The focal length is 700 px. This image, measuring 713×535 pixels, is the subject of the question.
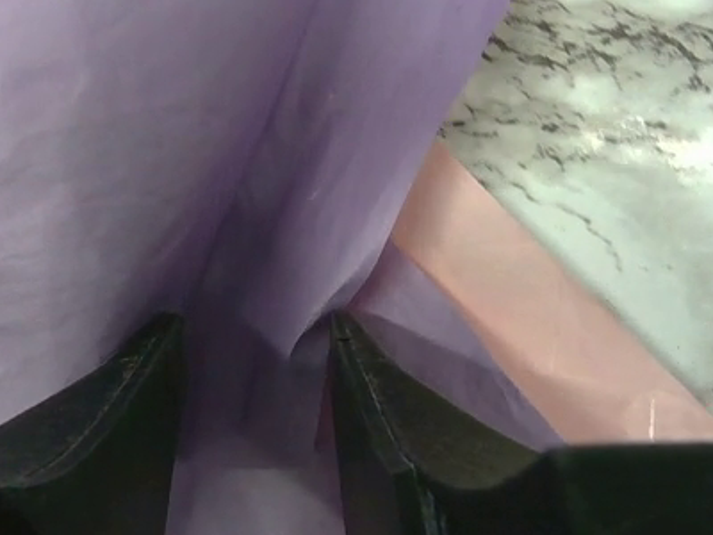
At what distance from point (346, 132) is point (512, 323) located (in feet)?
0.182

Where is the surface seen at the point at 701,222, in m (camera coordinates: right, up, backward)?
(0.072, 0.010, -0.154)

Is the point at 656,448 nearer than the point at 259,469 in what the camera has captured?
Yes

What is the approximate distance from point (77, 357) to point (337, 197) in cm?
6.4

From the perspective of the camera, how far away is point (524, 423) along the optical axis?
16.0 cm

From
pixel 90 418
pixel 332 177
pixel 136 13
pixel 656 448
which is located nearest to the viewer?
pixel 656 448

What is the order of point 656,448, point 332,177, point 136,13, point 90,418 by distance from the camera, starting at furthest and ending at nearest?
point 332,177 > point 136,13 > point 90,418 > point 656,448

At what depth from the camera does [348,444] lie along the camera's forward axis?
11.0 cm

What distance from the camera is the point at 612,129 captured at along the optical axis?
15.4 centimetres

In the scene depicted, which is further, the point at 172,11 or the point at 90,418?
the point at 172,11

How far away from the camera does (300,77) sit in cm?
14.9

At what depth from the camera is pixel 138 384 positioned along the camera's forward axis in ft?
0.338

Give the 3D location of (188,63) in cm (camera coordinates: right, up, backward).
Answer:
(-3.1, 3.8, -12.5)

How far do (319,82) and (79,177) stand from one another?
0.054 metres

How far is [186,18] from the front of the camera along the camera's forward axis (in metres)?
0.121

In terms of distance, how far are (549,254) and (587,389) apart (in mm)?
30

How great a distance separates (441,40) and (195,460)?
0.112 meters

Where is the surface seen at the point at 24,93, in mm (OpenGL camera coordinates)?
(-58, 30, -116)

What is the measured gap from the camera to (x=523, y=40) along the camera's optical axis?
0.154 metres

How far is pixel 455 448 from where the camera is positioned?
3.17 inches

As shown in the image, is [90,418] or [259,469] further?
[259,469]

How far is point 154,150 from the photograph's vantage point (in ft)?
0.427

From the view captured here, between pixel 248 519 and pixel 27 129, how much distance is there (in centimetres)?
10.5
